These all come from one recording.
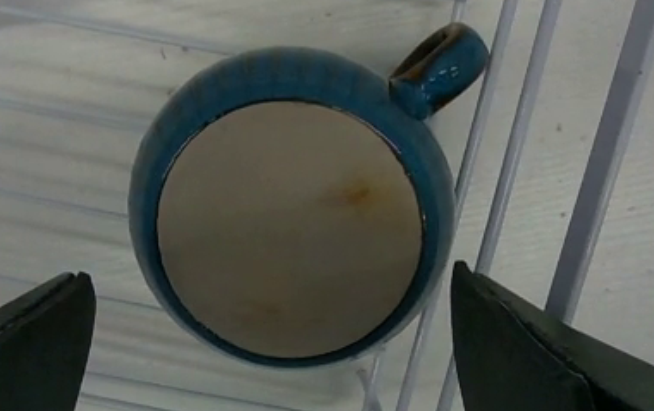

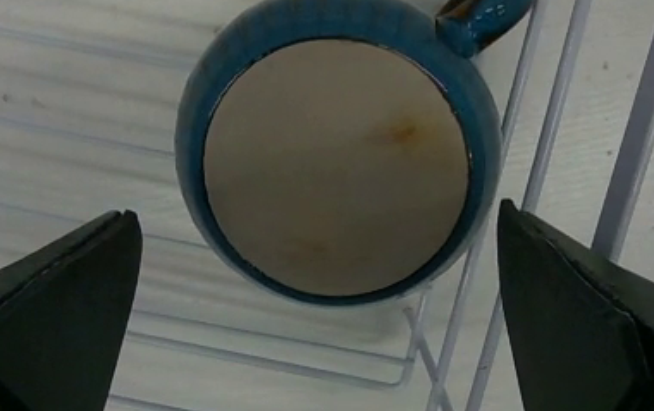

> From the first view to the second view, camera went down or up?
down
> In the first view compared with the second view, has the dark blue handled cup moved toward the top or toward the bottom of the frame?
toward the bottom
